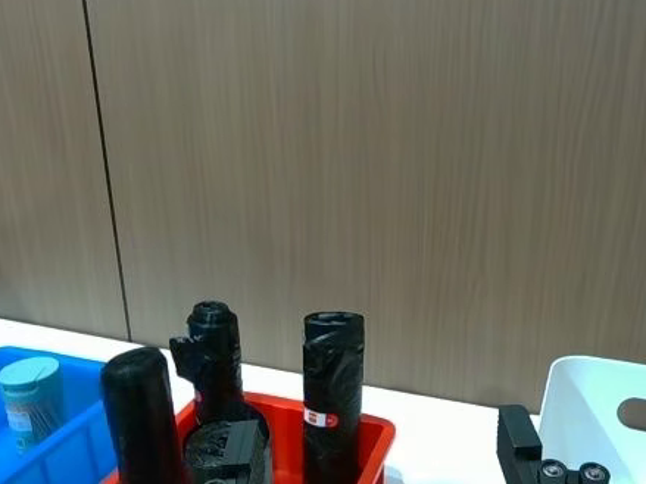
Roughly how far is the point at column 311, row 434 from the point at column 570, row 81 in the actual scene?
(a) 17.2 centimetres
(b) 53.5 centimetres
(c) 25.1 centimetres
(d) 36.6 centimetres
d
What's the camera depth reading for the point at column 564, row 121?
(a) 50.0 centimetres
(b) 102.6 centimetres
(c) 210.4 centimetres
a
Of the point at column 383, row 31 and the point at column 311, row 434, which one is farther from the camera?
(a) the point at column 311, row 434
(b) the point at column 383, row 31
b
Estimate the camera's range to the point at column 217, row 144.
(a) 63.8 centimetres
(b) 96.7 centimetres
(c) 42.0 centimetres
a
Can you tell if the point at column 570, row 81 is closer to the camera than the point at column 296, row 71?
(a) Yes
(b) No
a
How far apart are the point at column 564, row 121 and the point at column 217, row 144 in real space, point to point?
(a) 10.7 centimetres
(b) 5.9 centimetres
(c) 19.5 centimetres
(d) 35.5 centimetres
d
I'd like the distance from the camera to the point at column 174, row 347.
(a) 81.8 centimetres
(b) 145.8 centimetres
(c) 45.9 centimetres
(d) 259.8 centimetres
c
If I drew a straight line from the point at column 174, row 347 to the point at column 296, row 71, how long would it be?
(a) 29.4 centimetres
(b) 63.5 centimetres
a
